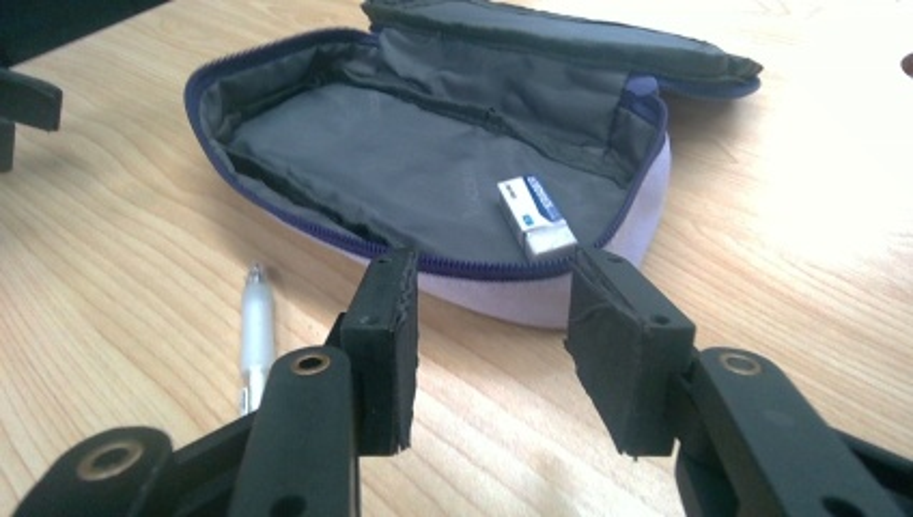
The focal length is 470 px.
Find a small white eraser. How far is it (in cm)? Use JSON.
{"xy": [543, 233], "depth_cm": 17.4}
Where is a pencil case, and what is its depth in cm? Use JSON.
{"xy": [367, 128], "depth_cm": 24.7}
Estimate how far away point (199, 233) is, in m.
0.218
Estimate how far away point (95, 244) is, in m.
0.220
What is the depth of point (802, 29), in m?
0.294
